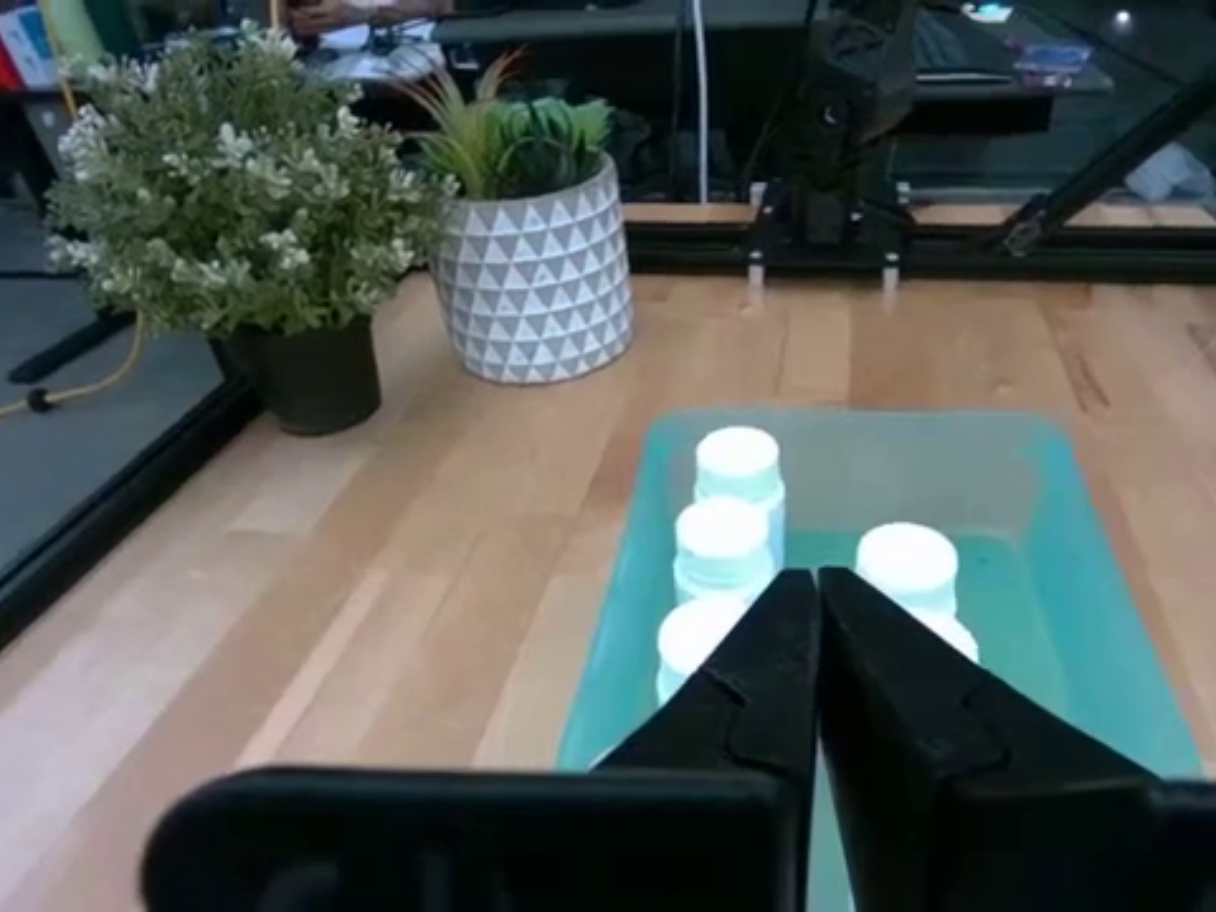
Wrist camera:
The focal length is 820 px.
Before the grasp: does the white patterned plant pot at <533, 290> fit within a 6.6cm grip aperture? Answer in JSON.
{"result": false}
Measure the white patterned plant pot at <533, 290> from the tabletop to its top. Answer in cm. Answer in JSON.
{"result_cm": 11.6}
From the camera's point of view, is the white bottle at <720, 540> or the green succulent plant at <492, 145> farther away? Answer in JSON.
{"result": "green succulent plant"}
